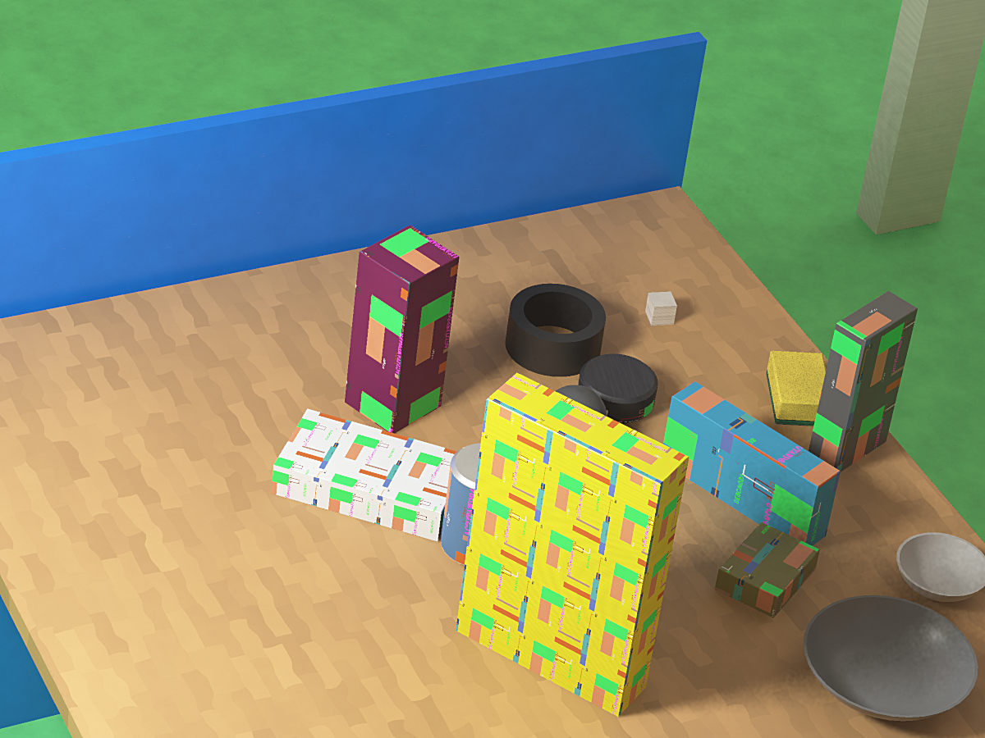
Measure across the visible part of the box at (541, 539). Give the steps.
Physical size ≈ 19.9 cm
Endpoints: (470, 526), (668, 563)
Size in pixels = √((668 - 470)² + (563 - 526)²) = 201 px
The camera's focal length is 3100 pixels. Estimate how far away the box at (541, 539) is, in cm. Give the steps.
Distance from the camera = focal length × physical size / size in pixels = 3100 × 19.9 / 201 = 306.9 cm
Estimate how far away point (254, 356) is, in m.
3.361
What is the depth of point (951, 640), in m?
3.075
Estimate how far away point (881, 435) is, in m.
3.342
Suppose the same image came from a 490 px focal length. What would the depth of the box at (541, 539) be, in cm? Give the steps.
Distance from the camera = focal length × physical size / size in pixels = 490 × 19.9 / 201 = 48.5 cm
